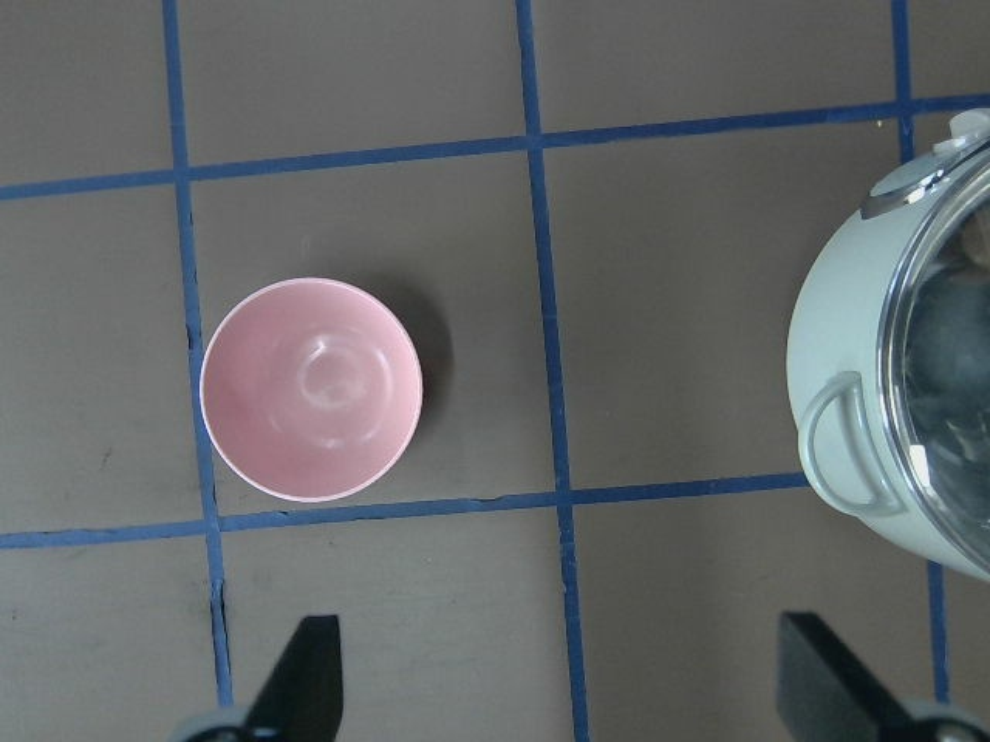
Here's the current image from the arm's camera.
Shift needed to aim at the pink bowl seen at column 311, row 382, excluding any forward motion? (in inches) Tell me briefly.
5.4 in left and 0.7 in up.
